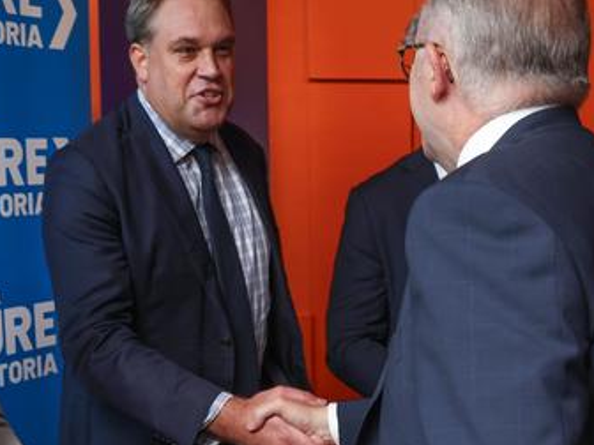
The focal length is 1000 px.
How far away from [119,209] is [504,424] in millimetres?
1204

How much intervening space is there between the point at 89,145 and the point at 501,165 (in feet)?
3.96

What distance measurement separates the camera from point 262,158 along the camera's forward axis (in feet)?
8.62

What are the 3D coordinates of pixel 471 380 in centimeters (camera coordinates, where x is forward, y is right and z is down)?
(120, 20, 19)

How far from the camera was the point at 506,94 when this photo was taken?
55.0 inches

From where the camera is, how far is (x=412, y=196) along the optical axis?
2666mm

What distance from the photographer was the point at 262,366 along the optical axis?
242cm

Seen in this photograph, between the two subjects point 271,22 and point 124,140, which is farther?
point 271,22

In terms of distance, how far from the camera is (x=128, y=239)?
2161 millimetres

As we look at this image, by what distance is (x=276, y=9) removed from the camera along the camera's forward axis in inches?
167

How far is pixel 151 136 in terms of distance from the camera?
7.50ft

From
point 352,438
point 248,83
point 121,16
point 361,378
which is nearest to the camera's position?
point 352,438

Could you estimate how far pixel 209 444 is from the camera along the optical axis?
6.95 feet

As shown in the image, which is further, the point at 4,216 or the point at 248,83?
the point at 248,83

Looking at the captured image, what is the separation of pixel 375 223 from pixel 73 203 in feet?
2.86

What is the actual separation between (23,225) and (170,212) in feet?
2.48

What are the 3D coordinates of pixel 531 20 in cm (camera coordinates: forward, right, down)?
(137, 31, -26)

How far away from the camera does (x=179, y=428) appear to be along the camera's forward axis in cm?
207

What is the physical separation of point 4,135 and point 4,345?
58 cm

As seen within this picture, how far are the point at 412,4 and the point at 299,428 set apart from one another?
2.75 meters

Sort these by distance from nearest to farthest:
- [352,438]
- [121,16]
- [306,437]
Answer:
[352,438]
[306,437]
[121,16]

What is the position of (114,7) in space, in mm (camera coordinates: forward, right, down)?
(3069, -558, -653)

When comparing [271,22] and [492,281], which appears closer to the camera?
[492,281]
